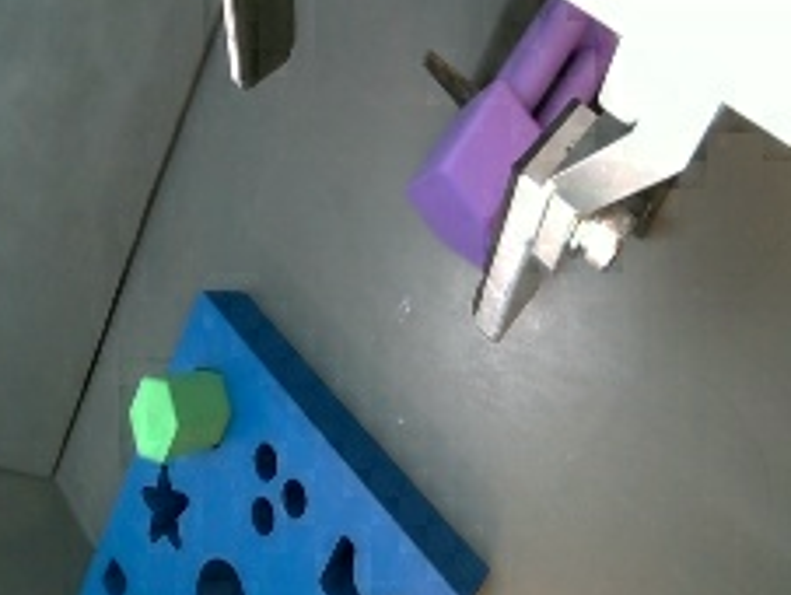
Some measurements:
[request] Work out how long the green hexagonal peg at (180, 414) is. I need it in cm.
[reply] 6.1
[request] What distance separates the star cutout from the camera? I need it in cm.
[reply] 41.4
[request] Tell me the distance from the viewpoint to the green hexagonal peg at (180, 414). I need it in cm.
[reply] 33.0
